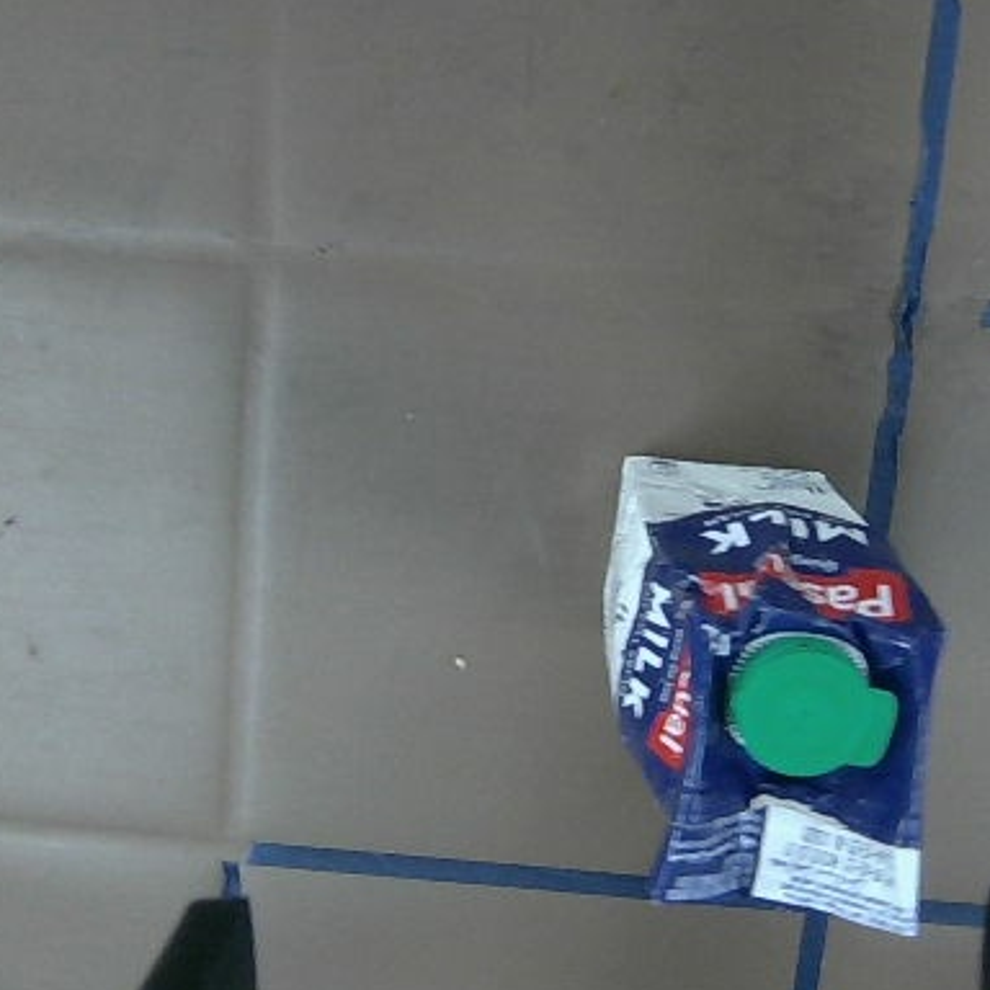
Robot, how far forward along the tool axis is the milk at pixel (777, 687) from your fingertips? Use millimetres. 112 millimetres from the fingertips.
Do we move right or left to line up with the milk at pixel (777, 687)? My answer: right.
